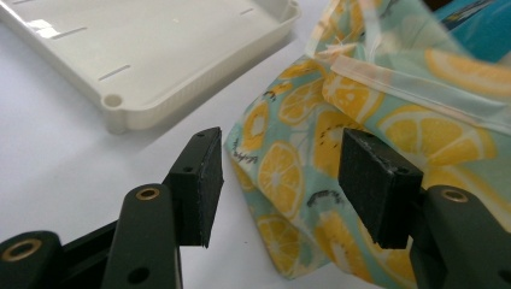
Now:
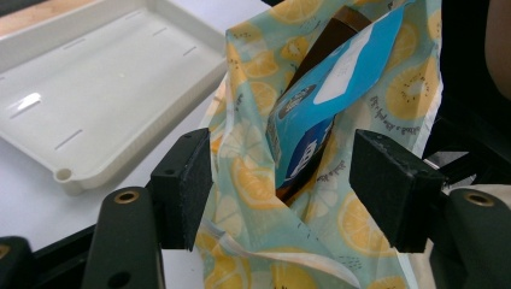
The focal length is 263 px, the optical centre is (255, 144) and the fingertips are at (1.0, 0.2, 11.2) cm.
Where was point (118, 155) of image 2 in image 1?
[175, 94]
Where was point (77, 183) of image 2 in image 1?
[125, 117]
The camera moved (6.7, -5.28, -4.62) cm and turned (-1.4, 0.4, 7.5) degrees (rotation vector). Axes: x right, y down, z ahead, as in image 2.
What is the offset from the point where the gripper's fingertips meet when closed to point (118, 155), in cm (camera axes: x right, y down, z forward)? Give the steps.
Same point in image 1: (175, 94)
Lens distortion: small
Corrected for the turn = (175, 94) rotated by (1.4, -0.4, -7.5) degrees = (166, 98)
Parallax in y = 98 - 155 = -57 px
Pixels from centre = 98 - 144 = -46 px
Depth = (focal length × move down - pixels from centre × move ahead) / parallax = (263 × (-5.28) - (-46) × (-4.62)) / (-57) = (-1388.64 - 212.52) / (-57) = -1601.16 / (-57) = 28.1 cm
Right of the camera ≈ -14.8 cm
Down from the camera ≈ 1.2 cm
Offset = (right, down, depth) - fingertips = (-14.8, 1.2, 28.1) - (1.0, 0.2, 11.2) = (-15.8, 1.0, 16.9) cm
Would the fingertips close on that exact spot? no
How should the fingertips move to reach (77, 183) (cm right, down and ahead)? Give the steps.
Same point in image 1: (125, 117)
Lens distortion: small
Corrected for the turn = (125, 117) rotated by (1.4, -0.4, -7.5) degrees = (120, 128)
Parallax in y = 128 - 183 = -55 px
Pixels from centre = 128 - 144 = -16 px
Depth = (focal length × move down - pixels from centre × move ahead) / parallax = (263 × (-5.28) - (-16) × (-4.62)) / (-55) = (-1388.64 - 73.92) / (-55) = -1462.56 / (-55) = 26.6 cm
Right of the camera ≈ -18.3 cm
Down from the camera ≈ 4.0 cm
Offset = (right, down, depth) - fingertips = (-18.3, 4.0, 26.6) - (1.0, 0.2, 11.2) = (-19.3, 3.8, 15.4) cm
Would the fingertips close on that exact spot? no
